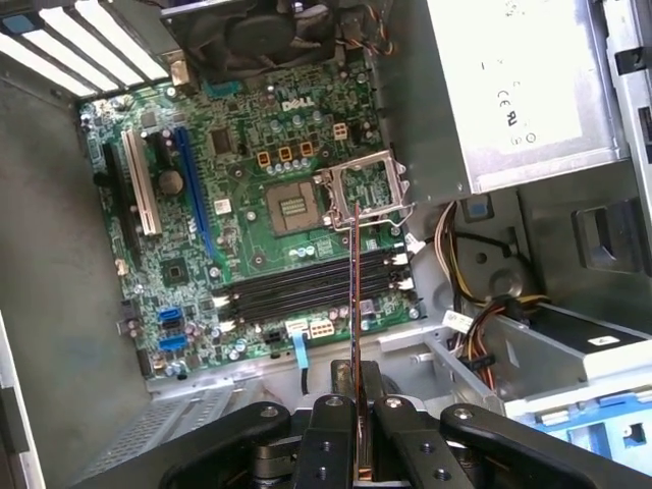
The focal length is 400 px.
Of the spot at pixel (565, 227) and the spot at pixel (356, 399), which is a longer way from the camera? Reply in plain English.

Farther: the spot at pixel (565, 227)

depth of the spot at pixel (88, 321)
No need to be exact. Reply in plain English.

0.29m.

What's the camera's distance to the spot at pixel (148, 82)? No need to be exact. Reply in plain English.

Maybe 0.33m.

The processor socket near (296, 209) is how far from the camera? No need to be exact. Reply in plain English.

Roughly 0.34m from the viewpoint.

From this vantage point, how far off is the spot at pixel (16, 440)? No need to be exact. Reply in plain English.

Maybe 0.19m.

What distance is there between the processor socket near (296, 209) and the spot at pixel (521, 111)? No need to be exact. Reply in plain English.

Estimated: 0.19m.

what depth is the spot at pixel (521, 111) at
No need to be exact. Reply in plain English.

The depth is 0.20m.

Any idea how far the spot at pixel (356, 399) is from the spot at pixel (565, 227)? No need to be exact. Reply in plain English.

About 0.24m apart.

